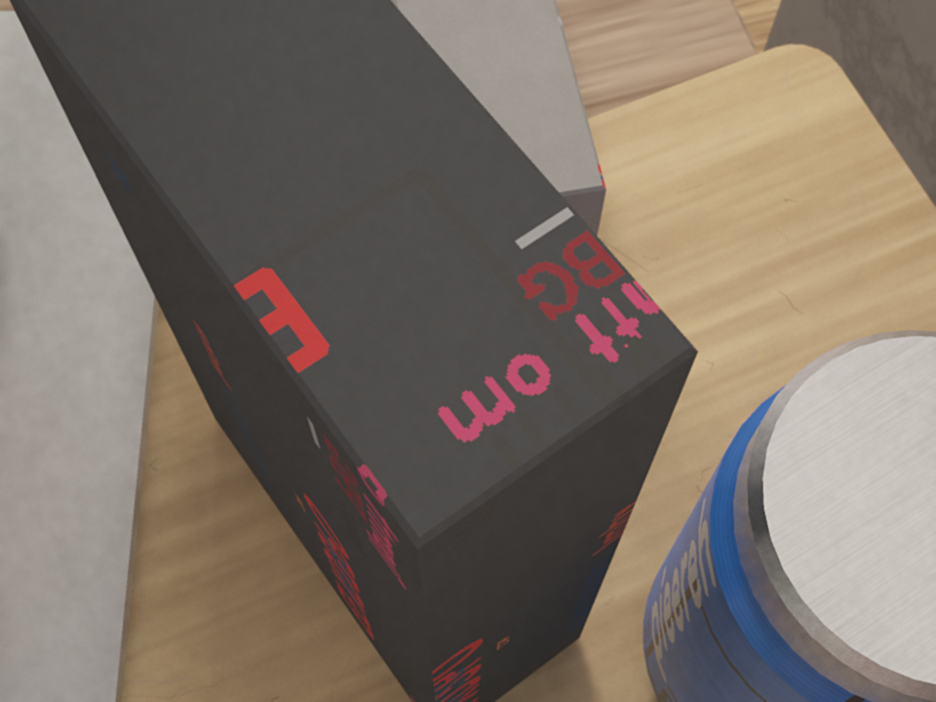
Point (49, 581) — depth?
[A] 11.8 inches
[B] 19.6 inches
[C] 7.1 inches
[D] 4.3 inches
[A]
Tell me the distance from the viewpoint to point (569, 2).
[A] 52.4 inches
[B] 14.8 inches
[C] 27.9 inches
[B]
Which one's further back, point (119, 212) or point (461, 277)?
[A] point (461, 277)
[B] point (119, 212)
[B]
